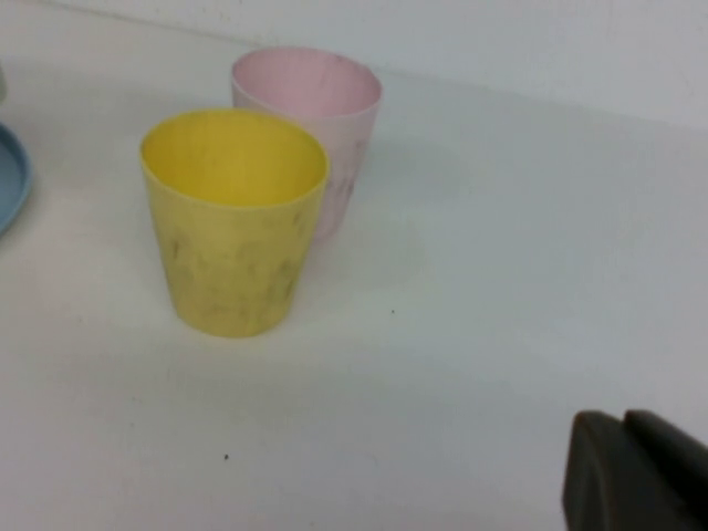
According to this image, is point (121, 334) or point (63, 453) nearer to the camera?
point (63, 453)

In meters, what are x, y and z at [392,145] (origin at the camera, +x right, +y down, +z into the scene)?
(0.028, -0.094, 0.469)

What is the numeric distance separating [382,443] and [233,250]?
0.100 m

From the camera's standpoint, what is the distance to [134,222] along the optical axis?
1.193ft

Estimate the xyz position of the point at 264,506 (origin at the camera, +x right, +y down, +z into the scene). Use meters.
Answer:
(-0.032, 0.084, 0.250)

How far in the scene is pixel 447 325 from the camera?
0.339 metres

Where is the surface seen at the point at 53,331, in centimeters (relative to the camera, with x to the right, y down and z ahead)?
(-13.1, 2.3, 29.8)

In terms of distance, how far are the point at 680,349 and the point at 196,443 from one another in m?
0.249

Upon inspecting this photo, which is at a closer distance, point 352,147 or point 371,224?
point 352,147

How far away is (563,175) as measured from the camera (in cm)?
47.2

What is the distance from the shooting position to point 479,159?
1.551 ft

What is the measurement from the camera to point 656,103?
0.557 meters

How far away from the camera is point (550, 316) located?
0.356 metres

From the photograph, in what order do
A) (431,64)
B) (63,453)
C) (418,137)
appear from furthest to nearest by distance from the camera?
1. (431,64)
2. (418,137)
3. (63,453)

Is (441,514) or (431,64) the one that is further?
(431,64)

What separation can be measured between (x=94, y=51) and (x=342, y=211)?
0.267 metres

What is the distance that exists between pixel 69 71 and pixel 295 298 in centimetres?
27.3

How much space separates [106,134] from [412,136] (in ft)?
0.676

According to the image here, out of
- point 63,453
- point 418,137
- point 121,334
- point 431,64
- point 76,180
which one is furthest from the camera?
point 431,64

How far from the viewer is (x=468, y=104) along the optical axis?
53.8 centimetres

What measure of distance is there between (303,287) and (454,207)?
0.128 m

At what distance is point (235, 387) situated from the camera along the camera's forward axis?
11.40 inches

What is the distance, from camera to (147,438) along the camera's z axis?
265 millimetres
